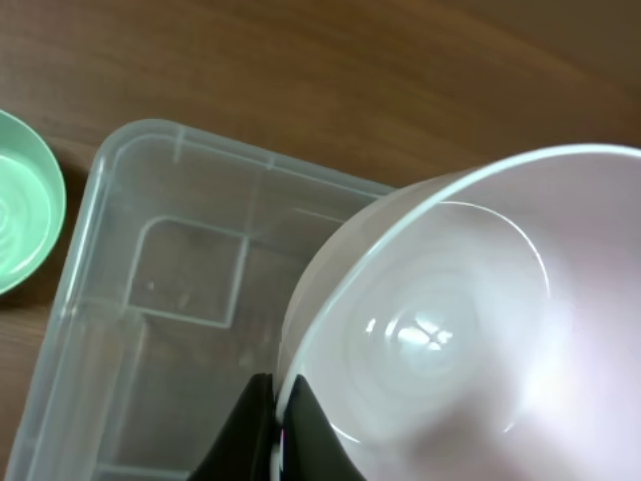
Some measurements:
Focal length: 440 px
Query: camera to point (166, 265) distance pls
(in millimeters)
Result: Depth: 305 millimeters.
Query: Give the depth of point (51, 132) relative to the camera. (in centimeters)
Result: It's 29.1 centimeters away.
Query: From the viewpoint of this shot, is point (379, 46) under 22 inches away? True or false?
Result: true
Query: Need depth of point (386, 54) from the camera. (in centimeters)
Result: Approximately 40.0 centimeters.
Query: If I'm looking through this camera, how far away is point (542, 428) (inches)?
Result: Looks like 6.0 inches.
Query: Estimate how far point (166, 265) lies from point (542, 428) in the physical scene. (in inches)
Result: About 9.7 inches, straight-line.
